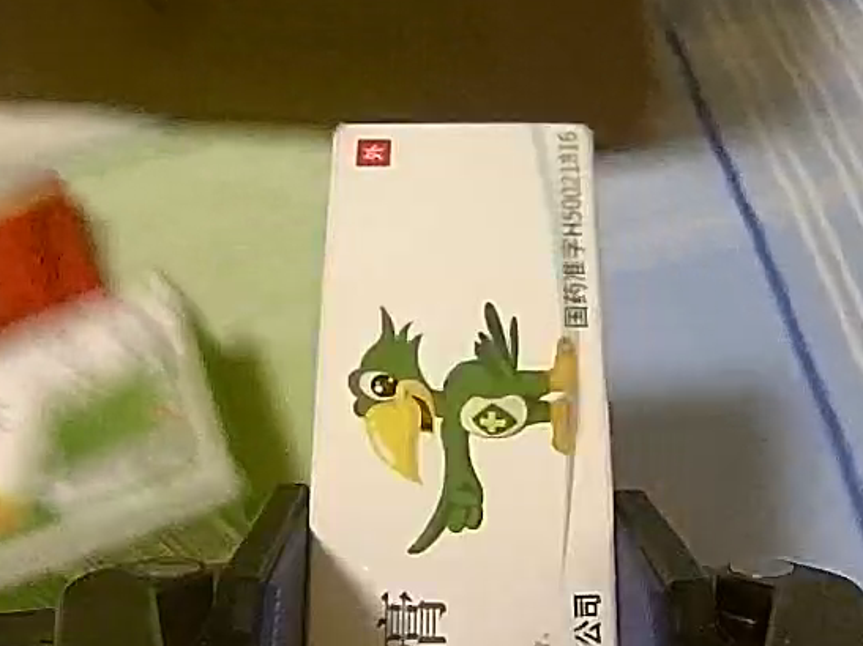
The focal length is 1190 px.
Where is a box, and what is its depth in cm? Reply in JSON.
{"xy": [458, 599], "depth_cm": 12.3}
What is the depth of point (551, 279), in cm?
14.4
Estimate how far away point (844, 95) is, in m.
0.305
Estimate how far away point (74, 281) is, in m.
0.296
